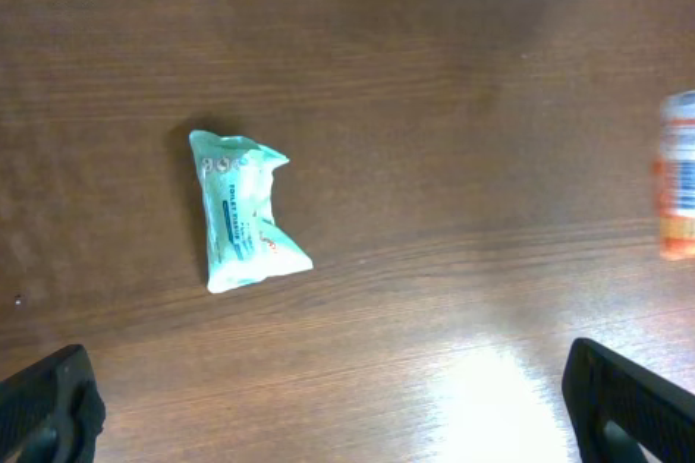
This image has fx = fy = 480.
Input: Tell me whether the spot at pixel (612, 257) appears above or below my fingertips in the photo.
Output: above
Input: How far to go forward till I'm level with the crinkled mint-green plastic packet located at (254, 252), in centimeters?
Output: roughly 23.1 cm
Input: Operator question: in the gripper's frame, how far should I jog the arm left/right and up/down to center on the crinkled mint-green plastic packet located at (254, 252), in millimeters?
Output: 58 mm to the left, then 119 mm down
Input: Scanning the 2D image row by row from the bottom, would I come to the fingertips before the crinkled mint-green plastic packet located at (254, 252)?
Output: yes
